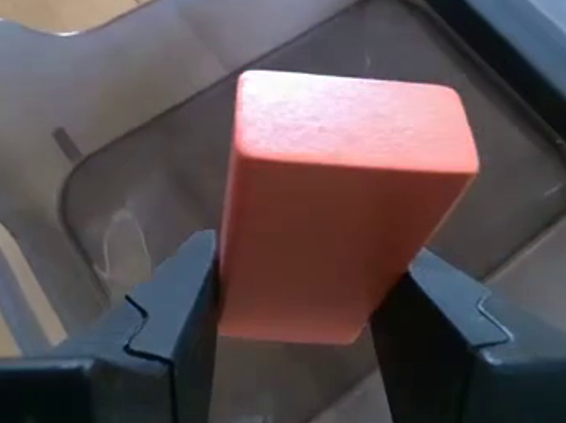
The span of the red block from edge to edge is 0.031 metres.
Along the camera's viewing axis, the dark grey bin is 0.153 metres out.
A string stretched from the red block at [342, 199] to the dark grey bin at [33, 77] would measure 0.114 metres.
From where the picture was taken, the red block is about 0.071 metres away.
